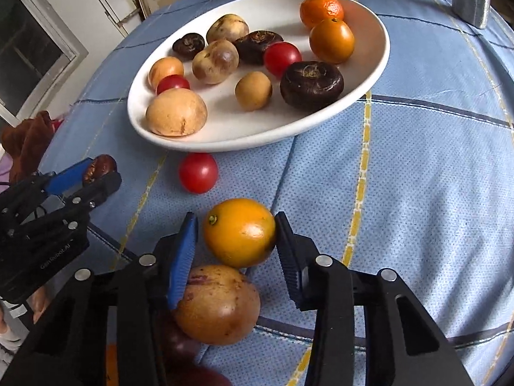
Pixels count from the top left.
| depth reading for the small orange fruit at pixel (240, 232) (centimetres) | 10.0 |
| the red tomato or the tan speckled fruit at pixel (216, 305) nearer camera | tan speckled fruit |
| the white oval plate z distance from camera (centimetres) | 11.1 |
